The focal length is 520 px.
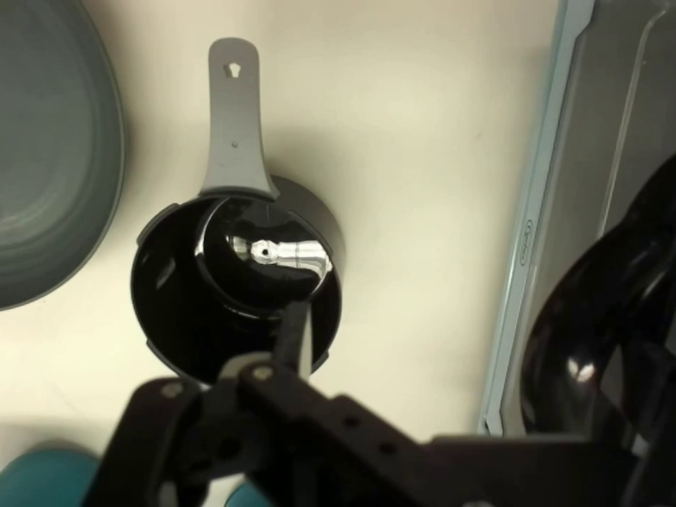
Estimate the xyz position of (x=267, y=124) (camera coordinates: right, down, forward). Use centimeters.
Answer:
(-4.4, -8.1, 32.7)

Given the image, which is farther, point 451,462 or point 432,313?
point 432,313

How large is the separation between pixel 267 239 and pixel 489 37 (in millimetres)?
185

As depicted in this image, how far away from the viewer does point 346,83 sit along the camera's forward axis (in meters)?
0.315

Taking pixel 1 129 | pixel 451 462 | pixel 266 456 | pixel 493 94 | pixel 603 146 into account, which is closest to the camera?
pixel 451 462

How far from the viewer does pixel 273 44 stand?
0.311m

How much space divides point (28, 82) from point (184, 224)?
133 mm

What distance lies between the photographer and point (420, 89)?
0.313 metres

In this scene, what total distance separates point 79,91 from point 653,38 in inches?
12.14

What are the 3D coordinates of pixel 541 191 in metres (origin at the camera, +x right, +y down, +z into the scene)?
(0.113, -0.034, 0.285)

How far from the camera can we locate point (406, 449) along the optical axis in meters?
0.085

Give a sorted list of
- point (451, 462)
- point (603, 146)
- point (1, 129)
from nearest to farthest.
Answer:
point (451, 462) → point (603, 146) → point (1, 129)

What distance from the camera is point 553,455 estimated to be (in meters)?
0.091

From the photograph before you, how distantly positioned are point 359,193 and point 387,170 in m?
0.024

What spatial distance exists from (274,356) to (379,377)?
269mm

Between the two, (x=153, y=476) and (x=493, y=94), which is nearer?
(x=153, y=476)

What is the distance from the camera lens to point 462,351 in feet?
1.216

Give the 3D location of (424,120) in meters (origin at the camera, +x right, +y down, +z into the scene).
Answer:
(0.053, -0.083, 0.319)

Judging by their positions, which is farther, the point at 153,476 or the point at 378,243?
the point at 378,243

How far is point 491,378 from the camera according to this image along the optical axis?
0.363m

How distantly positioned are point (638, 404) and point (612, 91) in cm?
15.5

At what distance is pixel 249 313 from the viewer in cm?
36.0

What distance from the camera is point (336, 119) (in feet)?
1.057
